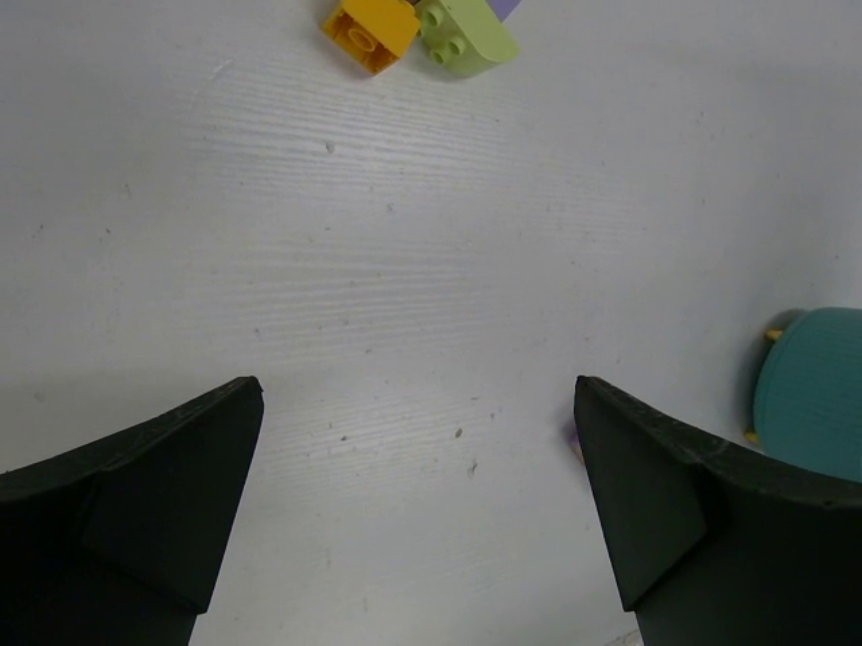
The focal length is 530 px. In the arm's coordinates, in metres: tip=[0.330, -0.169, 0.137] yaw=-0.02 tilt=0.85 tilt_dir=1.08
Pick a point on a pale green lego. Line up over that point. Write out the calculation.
Pale green lego: at (462, 32)
Going straight down, the gripper lands at: (307, 328)
Offset right in the image ≈ 0.066 m
Offset up in the image ≈ 0.135 m
Image right, in the arm's axes = (cos(yaw), sin(yaw)) = (cos(-0.02), sin(-0.02)) = (1.000, -0.020)
Image up, in the arm's axes = (-sin(yaw), cos(yaw)) = (0.020, 1.000)
Move = offset right × image right + offset up × image up = 0.066 × (1.000, -0.020) + 0.135 × (0.020, 1.000) = (0.069, 0.134) m
Goal = tip + move = (0.330, -0.169) + (0.069, 0.134) = (0.399, -0.035) m
Distance to move = √(0.069² + 0.134²) = 0.151 m
Lined up before moving (within 0.02 m)? 0.151 ≥ 0.02, so no
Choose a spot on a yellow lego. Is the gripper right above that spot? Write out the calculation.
Yellow lego: at (375, 30)
Going straight down, the gripper lands at: (307, 328)
Offset right in the image ≈ 0.024 m
Offset up in the image ≈ 0.130 m
Image right, in the arm's axes = (cos(yaw), sin(yaw)) = (cos(-0.02), sin(-0.02)) = (1.000, -0.020)
Image up, in the arm's axes = (-sin(yaw), cos(yaw)) = (0.020, 1.000)
Move = offset right × image right + offset up × image up = 0.024 × (1.000, -0.020) + 0.130 × (0.020, 1.000) = (0.027, 0.130) m
Goal = tip + move = (0.330, -0.169) + (0.027, 0.130) = (0.357, -0.039) m
Distance to move = √(0.027² + 0.130²) = 0.133 m
Lined up (within 0.02 m)? 0.133 ≥ 0.02, so no
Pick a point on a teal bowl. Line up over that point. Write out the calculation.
Teal bowl: at (810, 382)
Going straight down, the gripper lands at: (307, 328)
Offset right in the image ≈ 0.355 m
Offset up in the image ≈ -0.061 m
Image right, in the arm's axes = (cos(yaw), sin(yaw)) = (cos(-0.02), sin(-0.02)) = (1.000, -0.020)
Image up, in the arm's axes = (-sin(yaw), cos(yaw)) = (0.020, 1.000)
Move = offset right × image right + offset up × image up = 0.355 × (1.000, -0.020) + (-0.061) × (0.020, 1.000) = (0.354, -0.068) m
Goal = tip + move = (0.330, -0.169) + (0.354, -0.068) = (0.684, -0.237) m
Distance to move = √(0.354² + (-0.068)²) = 0.360 m
Lined up before moving (within 0.02 m)? 0.360 ≥ 0.02, so no
